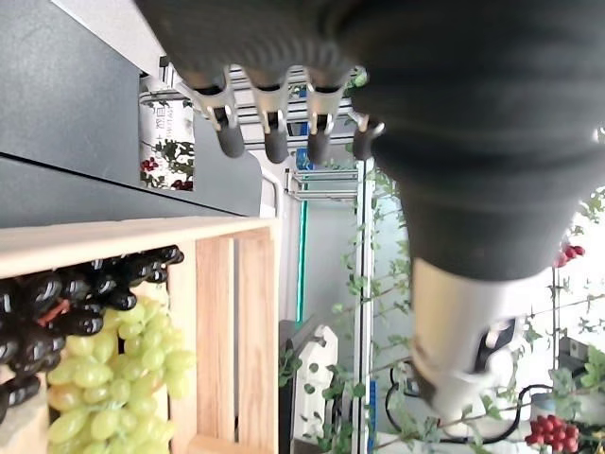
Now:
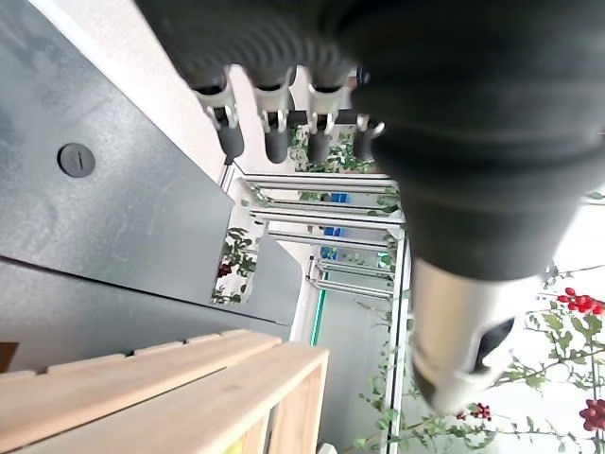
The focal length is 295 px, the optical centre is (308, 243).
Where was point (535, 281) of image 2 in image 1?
on the gripper
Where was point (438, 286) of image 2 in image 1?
on the gripper
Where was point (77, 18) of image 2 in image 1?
out of view
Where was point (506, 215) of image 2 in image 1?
on the gripper
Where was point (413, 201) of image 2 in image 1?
on the gripper
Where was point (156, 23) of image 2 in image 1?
on the gripper
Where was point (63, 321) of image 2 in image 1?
out of view
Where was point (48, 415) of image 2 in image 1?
out of view
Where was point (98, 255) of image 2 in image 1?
out of view
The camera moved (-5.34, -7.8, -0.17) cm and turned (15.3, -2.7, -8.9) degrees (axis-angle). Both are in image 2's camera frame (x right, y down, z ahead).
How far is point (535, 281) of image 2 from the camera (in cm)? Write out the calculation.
In image 1: it moves with the camera, so can't triangulate
Estimated depth ≈ 6.3 cm
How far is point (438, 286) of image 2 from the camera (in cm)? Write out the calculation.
In image 1: it moves with the camera, so can't triangulate
Estimated depth ≈ 7.0 cm
